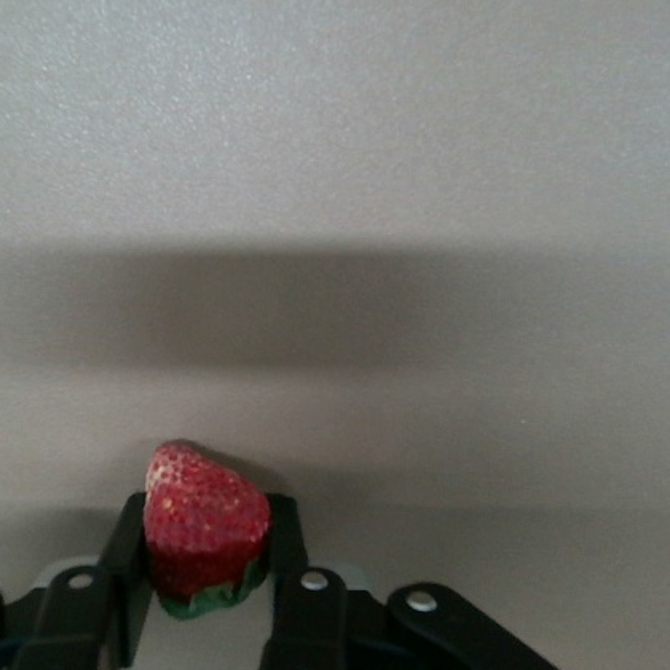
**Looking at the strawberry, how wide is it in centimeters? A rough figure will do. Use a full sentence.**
A grasp on the strawberry requires a jaw opening of about 3 centimeters.

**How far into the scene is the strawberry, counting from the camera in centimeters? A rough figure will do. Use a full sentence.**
The image puts the strawberry at a depth of 13 centimeters.

